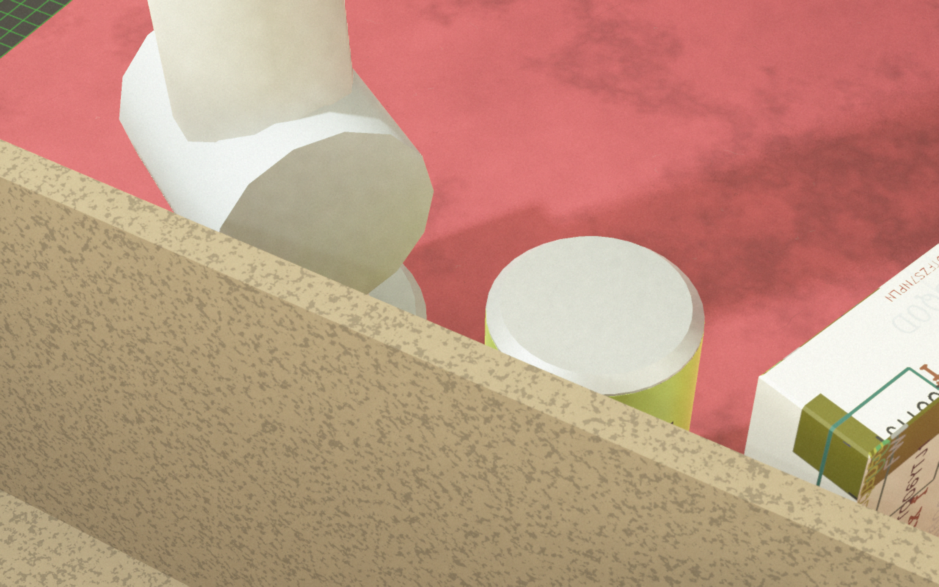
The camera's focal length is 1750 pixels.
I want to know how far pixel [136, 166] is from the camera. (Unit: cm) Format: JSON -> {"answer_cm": 75.1}
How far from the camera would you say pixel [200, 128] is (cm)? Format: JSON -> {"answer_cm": 54.8}
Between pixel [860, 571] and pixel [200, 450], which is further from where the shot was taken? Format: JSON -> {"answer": "pixel [200, 450]"}
